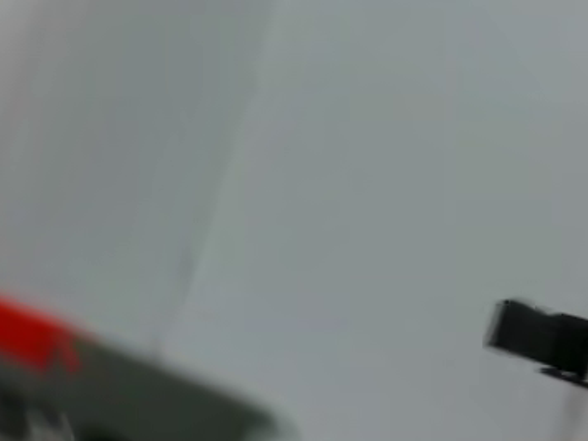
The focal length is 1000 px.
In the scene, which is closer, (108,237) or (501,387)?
(108,237)

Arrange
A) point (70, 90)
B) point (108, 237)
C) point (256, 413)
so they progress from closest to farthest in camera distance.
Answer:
point (256, 413)
point (70, 90)
point (108, 237)

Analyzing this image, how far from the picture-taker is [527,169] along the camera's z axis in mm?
922

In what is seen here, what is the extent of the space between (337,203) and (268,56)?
0.17m

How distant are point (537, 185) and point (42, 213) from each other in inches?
17.75

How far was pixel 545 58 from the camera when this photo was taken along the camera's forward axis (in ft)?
3.03

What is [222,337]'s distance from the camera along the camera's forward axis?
998 mm

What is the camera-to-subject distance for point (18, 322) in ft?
1.53

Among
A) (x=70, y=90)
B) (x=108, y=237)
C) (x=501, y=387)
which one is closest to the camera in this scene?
(x=70, y=90)

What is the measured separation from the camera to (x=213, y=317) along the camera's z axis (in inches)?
39.48

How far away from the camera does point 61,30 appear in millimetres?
656

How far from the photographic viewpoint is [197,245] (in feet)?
3.23

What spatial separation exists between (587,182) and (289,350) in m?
0.31

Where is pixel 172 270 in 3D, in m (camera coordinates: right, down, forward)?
(-0.115, 0.047, 0.948)

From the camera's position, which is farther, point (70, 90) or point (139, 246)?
point (139, 246)

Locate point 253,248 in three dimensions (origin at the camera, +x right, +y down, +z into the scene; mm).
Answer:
(-40, 28, 995)

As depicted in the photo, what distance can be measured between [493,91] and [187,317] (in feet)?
1.21

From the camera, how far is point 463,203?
3.071 feet

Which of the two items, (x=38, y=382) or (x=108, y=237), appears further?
(x=108, y=237)

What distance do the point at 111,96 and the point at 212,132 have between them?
20.3cm

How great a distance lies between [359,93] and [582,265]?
25.8 centimetres

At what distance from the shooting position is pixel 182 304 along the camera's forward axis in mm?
1012

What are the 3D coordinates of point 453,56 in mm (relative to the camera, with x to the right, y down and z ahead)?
(148, -153, 948)
